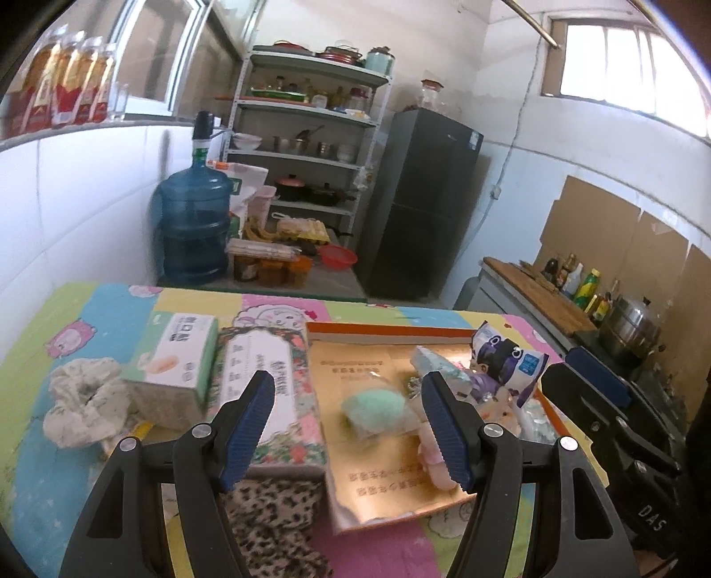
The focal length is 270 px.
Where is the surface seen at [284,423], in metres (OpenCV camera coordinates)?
(-0.046, 0.081, 0.171)

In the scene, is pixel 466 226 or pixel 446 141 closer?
pixel 446 141

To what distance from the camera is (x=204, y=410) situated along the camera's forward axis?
0.177 m

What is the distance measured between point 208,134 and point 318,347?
0.808 m

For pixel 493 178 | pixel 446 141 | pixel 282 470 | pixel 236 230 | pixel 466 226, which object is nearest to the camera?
pixel 282 470

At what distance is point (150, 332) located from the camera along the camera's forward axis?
0.192 m

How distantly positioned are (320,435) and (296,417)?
0.022 meters

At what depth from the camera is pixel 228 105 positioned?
1375 mm

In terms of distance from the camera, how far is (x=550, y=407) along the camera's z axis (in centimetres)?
27.0

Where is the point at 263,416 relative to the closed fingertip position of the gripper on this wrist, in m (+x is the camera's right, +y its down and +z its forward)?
(-0.036, 0.011, -0.029)

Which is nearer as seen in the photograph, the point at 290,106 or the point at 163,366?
the point at 163,366

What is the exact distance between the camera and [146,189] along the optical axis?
0.608 metres

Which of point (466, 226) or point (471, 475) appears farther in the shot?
point (466, 226)

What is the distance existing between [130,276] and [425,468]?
83.3cm

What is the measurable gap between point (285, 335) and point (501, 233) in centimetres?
194.3

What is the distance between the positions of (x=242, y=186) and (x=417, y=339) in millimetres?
1133

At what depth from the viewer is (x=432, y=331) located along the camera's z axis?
0.370m

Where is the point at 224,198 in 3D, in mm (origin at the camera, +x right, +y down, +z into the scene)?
(-426, -355, 809)

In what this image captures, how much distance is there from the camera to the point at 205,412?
0.177 metres

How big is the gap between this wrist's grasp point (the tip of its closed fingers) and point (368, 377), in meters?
0.180

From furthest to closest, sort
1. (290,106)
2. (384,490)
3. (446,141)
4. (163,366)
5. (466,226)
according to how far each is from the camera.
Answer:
(466,226) > (446,141) > (290,106) > (384,490) > (163,366)

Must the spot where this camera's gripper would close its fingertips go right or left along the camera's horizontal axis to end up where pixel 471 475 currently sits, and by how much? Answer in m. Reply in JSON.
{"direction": "right", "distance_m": 0.035}

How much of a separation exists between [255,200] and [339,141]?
109.9 cm

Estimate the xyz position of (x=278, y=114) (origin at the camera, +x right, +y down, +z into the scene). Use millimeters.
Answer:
(-548, -1428, 1663)

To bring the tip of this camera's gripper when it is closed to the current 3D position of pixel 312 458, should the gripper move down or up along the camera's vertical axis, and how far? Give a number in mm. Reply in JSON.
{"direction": "down", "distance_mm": 65}

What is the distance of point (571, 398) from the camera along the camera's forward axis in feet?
0.313

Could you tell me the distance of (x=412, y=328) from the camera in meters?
0.358
